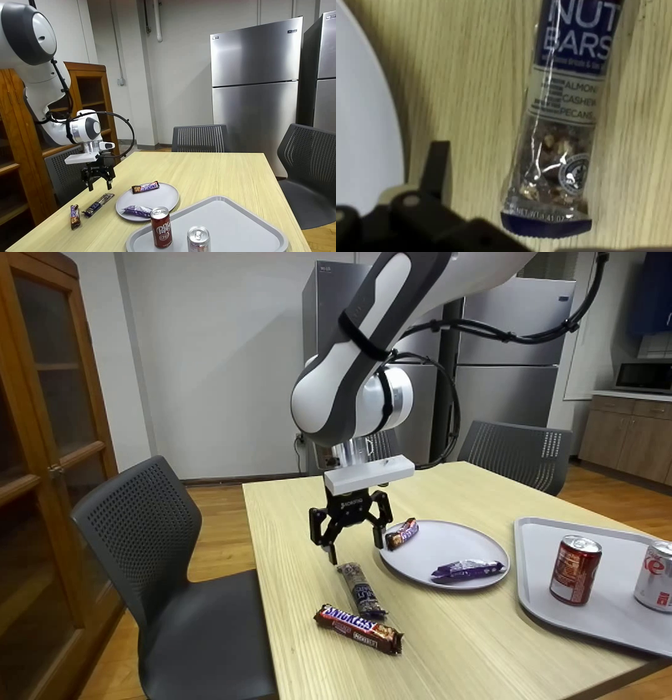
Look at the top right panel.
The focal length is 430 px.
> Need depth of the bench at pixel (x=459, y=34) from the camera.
21.2 cm
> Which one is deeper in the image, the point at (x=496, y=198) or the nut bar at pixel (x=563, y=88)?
the point at (x=496, y=198)
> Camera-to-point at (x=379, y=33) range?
21.3 cm
